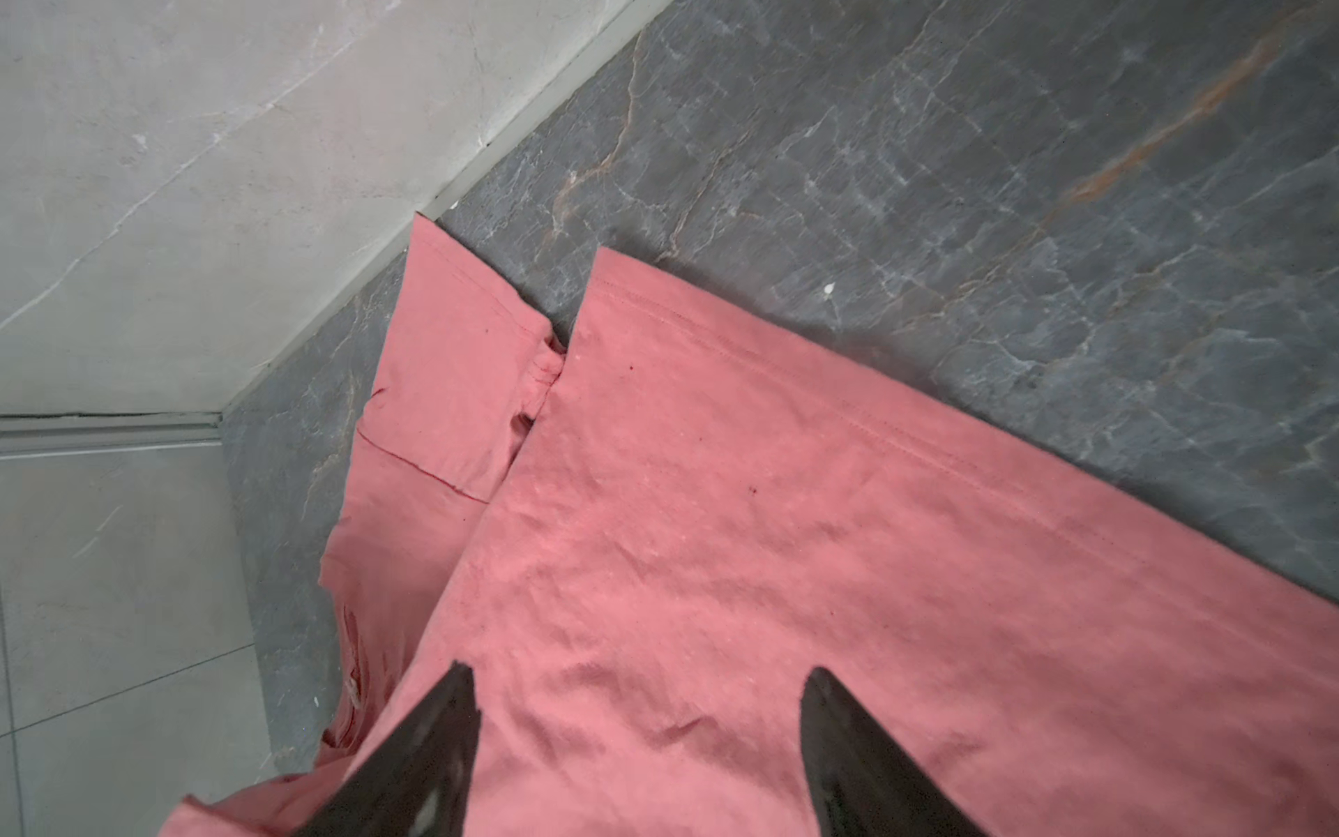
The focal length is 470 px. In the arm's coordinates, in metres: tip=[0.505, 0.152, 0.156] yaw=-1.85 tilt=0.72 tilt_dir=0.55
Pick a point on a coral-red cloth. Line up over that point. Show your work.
Coral-red cloth: pixel (746, 518)
Spot straight below the gripper: (803, 535)
Error right in the picture ~ -0.025 m
Error up in the picture ~ 0.005 m
Picture right, in the arm's axes = (cos(yaw), sin(yaw)) = (cos(-1.85), sin(-1.85)) = (-0.276, -0.961)
Picture up, in the arm's axes = (-sin(yaw), cos(yaw)) = (0.961, -0.276)
Move = error right * picture right + error up * picture up = -0.025 * (-0.276, -0.961) + 0.005 * (0.961, -0.276) = (0.012, 0.023) m
New position = tip + move = (0.505, 0.152) + (0.012, 0.023) = (0.517, 0.175) m
Distance to move = sqrt(0.012**2 + 0.023**2) = 0.026 m
Lined up to begin with (within 0.02 m)? 0.026 >= 0.02, so no
